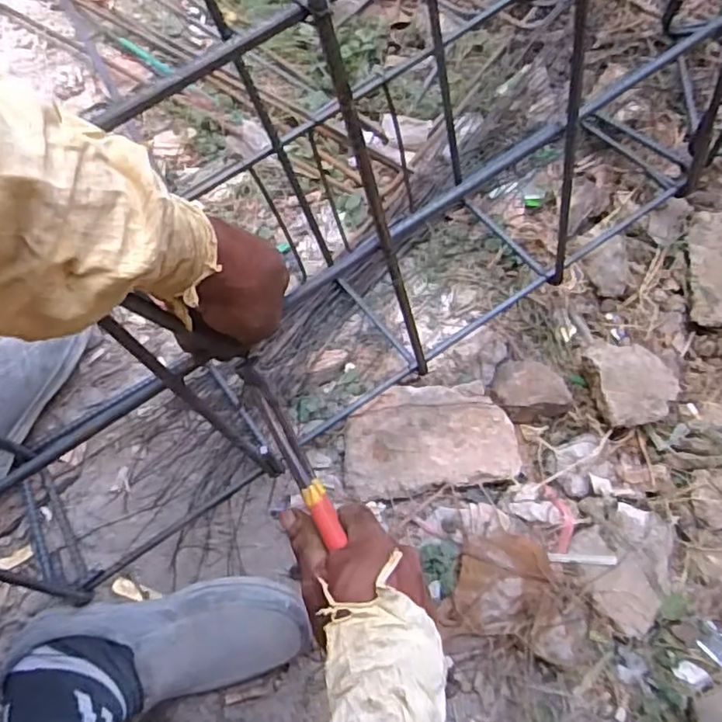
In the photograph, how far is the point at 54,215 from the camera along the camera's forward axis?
0.750ft

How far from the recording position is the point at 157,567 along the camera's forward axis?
644 mm

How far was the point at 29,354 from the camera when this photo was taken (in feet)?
2.13

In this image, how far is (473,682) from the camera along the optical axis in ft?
1.93

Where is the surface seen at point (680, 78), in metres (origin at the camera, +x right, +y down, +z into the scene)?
(0.416, -0.368, 0.810)

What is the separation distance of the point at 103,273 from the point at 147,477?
1.470 feet

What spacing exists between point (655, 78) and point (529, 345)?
0.40 metres

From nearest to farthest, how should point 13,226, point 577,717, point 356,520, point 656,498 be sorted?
point 13,226 < point 356,520 < point 577,717 < point 656,498

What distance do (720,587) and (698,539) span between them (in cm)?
4.6

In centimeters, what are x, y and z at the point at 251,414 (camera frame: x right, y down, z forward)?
(-11.9, 5.7, 67.2)

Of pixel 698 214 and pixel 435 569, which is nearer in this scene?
pixel 435 569

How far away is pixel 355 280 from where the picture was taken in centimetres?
73.4

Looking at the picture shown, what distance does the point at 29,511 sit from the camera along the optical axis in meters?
0.65

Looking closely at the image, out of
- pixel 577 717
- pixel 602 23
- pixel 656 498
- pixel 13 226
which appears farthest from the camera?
pixel 602 23

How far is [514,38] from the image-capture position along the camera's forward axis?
2.685ft

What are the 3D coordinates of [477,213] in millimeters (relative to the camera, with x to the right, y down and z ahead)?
(142, -178, 754)

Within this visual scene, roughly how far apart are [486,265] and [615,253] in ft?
0.48

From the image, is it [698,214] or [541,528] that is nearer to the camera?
[541,528]

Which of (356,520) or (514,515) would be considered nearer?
(356,520)

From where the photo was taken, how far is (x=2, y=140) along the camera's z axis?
0.680 feet

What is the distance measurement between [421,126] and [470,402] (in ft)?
1.26

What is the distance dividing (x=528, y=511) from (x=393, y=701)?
0.34 metres

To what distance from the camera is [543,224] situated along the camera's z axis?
75.6cm
